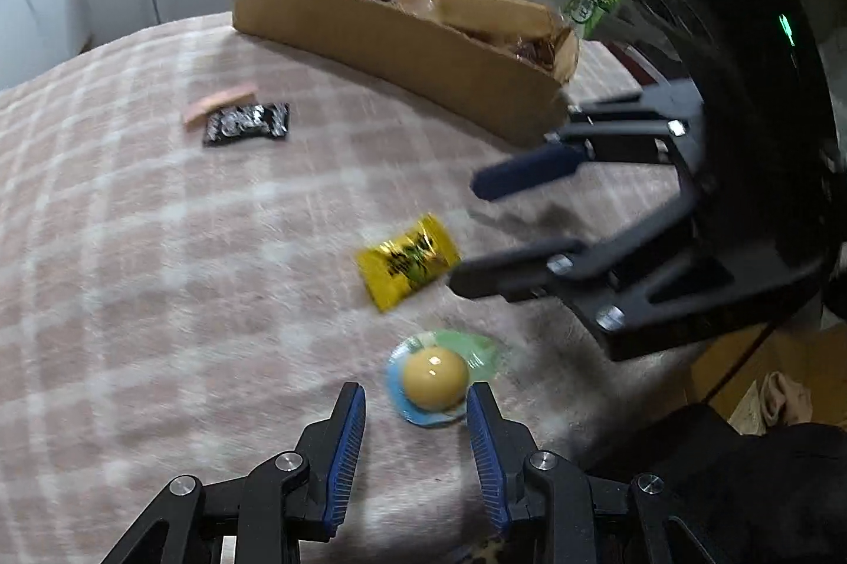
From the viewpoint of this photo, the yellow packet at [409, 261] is 16.2 cm away.
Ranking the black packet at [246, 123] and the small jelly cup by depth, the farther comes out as the black packet.
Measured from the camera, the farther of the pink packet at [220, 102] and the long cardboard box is the long cardboard box.
